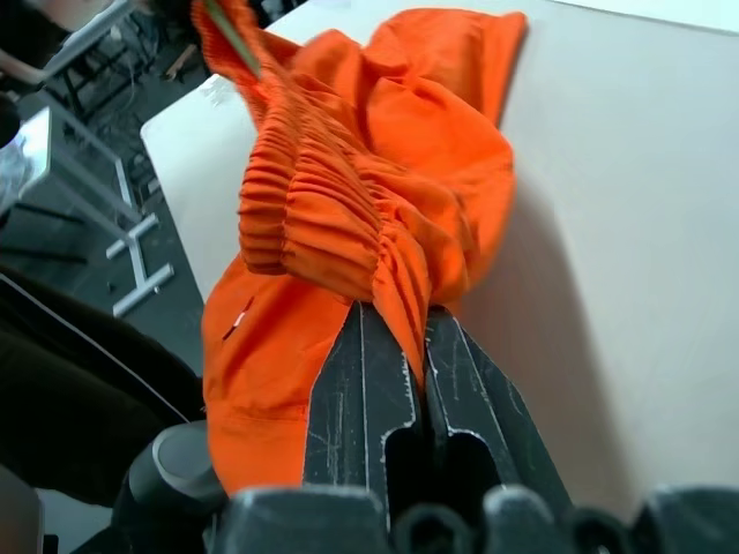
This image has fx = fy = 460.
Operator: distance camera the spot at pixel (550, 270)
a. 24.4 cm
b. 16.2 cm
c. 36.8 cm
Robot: a
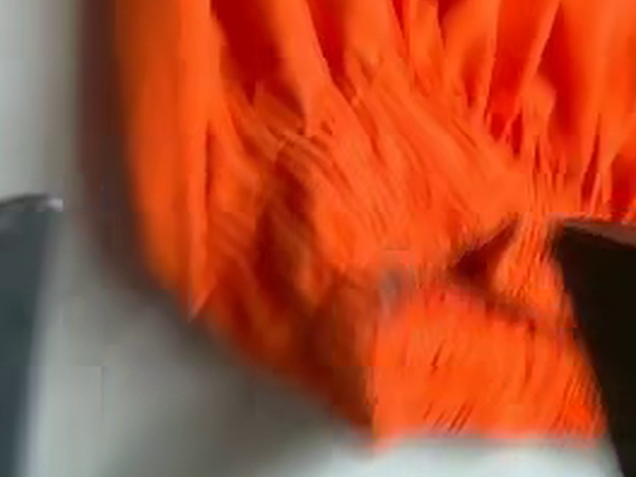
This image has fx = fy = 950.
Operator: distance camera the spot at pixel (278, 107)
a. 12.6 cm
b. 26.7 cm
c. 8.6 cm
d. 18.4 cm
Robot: a
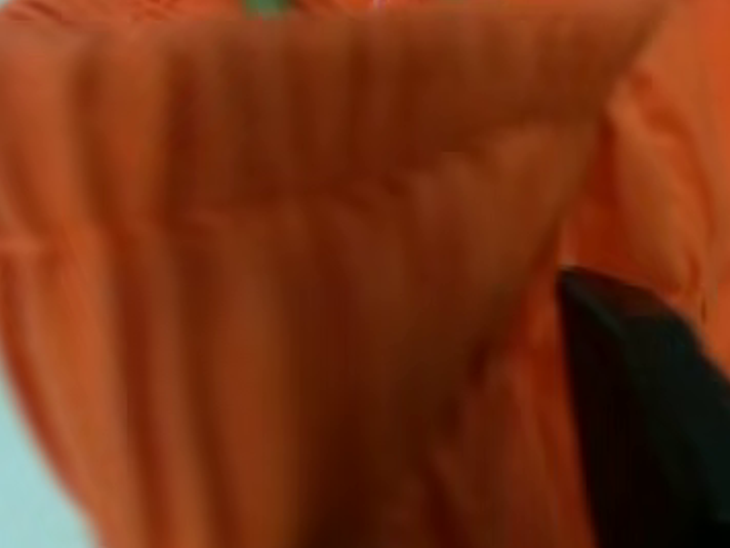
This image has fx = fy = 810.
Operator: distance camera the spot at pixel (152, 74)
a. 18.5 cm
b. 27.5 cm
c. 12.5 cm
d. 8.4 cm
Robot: d
